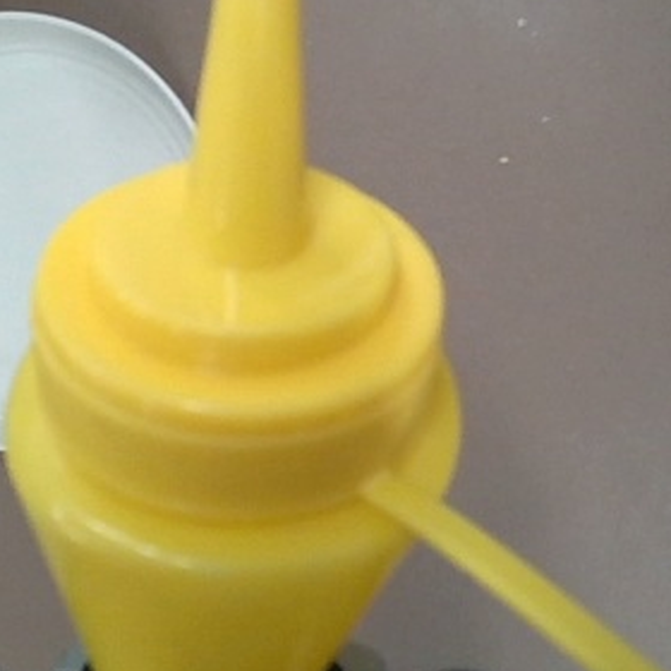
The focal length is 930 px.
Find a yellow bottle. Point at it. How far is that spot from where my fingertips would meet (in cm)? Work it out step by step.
Where the fingertips would meet: at (241, 602), depth ≈ 16.4 cm
Yellow bottle: at (236, 363), depth ≈ 8.6 cm
Forward = object depth − fingertip depth = 8.6 − 16.4 = -7.8 cm
Right of the fingertips ≈ 0.5 cm
Down from the fingertips ≈ -5.1 cm
Total distance = √(forward² + right² + down²) = √((-7.8)² + 0.5² + (-5.1)²) = 9.3 cm
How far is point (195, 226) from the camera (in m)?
0.093
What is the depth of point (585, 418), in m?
0.414
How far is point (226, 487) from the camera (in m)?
0.086
